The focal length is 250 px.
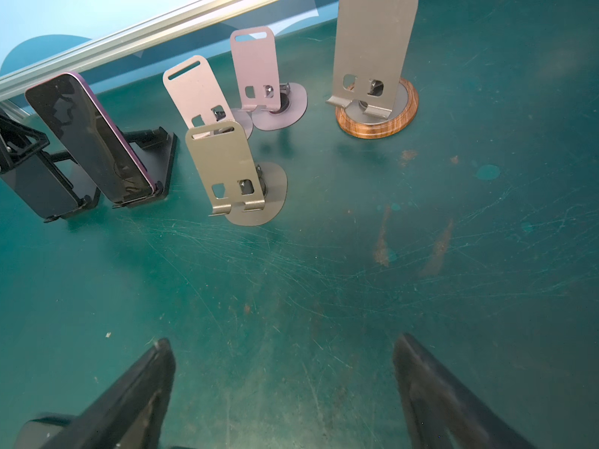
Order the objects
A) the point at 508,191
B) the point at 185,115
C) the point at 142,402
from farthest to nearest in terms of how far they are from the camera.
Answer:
the point at 185,115 > the point at 508,191 > the point at 142,402

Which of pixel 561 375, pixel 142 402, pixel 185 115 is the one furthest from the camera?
pixel 185 115

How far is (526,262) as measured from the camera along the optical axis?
21.2 cm

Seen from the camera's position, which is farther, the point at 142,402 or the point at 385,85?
the point at 385,85

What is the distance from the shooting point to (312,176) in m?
0.290

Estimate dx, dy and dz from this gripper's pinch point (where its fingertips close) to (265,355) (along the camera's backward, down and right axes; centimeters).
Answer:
(-12.9, 6.3, -2.1)

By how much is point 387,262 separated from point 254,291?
127 millimetres

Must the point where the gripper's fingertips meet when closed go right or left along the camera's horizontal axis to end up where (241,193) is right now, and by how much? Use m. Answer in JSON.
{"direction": "left", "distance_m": 0.049}

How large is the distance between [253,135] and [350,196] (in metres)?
0.163

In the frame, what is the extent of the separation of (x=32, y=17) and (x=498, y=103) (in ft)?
2.425

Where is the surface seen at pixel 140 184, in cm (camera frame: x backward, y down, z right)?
(-30.4, -4.8, -20.4)

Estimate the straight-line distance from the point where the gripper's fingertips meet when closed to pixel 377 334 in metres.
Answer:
0.143

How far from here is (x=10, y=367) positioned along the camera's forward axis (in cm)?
28.0

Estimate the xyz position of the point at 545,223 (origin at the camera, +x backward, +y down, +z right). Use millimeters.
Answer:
(-220, -1, 196)

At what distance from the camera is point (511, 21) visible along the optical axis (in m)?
0.312

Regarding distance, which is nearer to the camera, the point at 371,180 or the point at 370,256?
the point at 370,256

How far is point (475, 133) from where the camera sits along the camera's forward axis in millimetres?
264

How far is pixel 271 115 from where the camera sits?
0.345m

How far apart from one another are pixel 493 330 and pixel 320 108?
0.904 feet

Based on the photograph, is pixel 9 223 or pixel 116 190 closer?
pixel 116 190

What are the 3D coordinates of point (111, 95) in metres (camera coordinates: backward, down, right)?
(-0.490, -0.258, -0.402)

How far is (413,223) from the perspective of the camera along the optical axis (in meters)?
0.243

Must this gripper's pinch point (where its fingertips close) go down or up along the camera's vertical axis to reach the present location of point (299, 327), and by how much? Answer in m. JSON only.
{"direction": "down", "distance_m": 0.040}

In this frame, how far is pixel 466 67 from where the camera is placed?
0.984 ft

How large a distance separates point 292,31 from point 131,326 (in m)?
0.475

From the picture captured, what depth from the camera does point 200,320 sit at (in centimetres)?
25.2

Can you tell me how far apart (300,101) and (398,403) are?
0.323m
